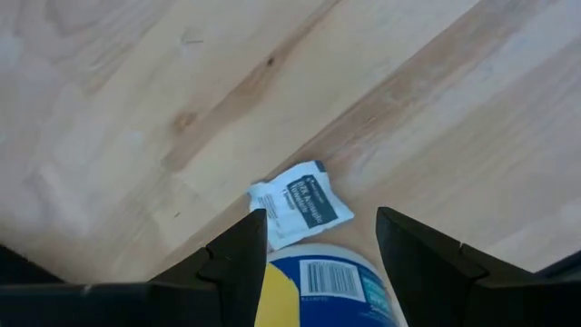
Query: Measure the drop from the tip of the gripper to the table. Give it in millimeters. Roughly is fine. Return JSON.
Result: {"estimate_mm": 61}
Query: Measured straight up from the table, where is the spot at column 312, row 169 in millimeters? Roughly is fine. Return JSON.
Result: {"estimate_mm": 0}
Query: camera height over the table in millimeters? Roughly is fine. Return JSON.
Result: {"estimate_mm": 152}
